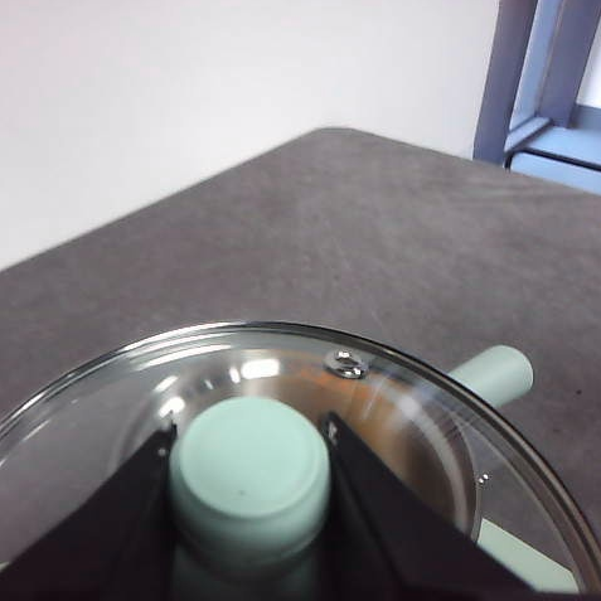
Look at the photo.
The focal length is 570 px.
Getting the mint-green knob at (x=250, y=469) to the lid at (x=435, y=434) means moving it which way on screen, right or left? Right
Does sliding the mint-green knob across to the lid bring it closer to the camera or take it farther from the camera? Farther
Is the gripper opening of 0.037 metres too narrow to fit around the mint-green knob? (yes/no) No
